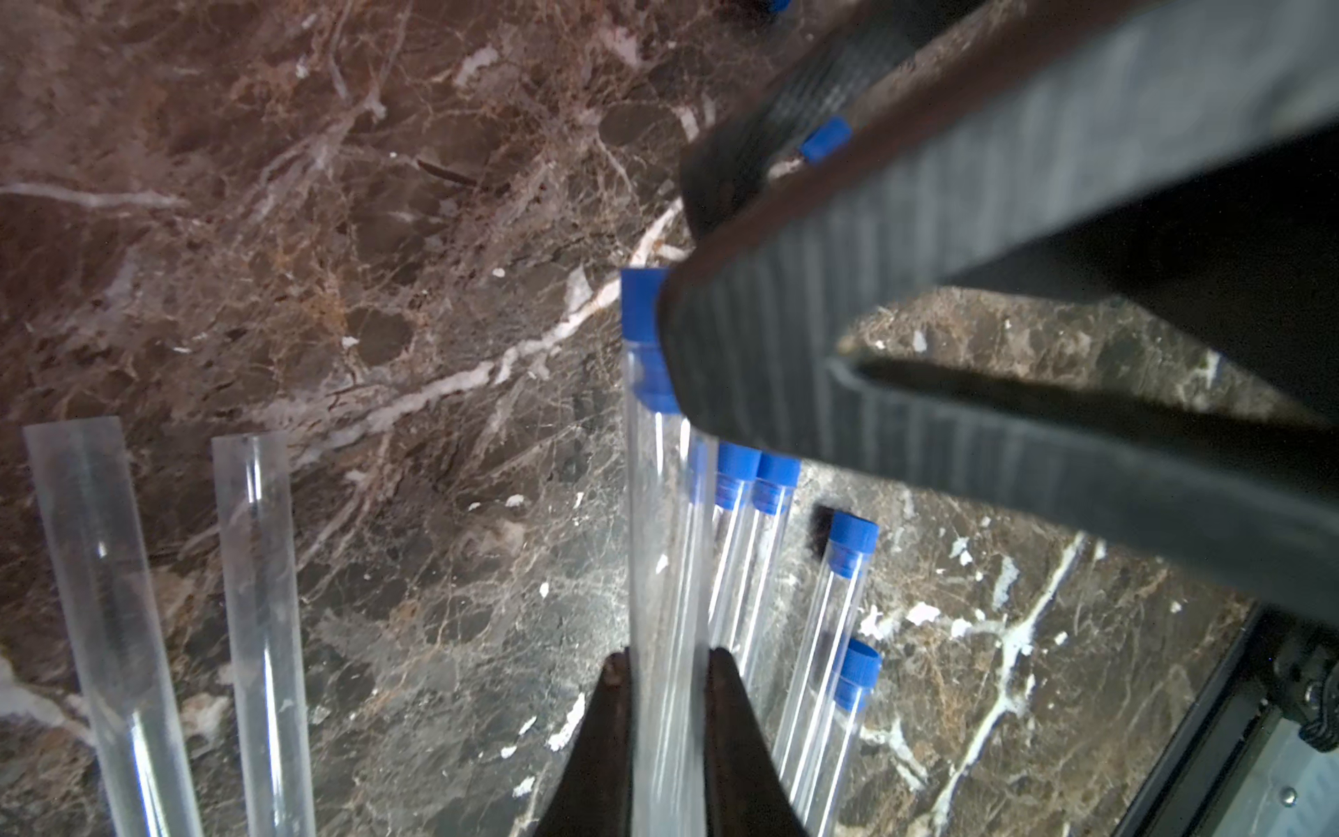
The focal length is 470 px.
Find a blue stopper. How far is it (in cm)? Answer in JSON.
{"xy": [862, 660], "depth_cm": 16.8}
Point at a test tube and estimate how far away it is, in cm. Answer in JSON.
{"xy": [146, 786], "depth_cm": 12.8}
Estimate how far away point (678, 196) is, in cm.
15.9
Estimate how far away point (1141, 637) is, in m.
0.222
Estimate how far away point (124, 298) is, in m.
0.123
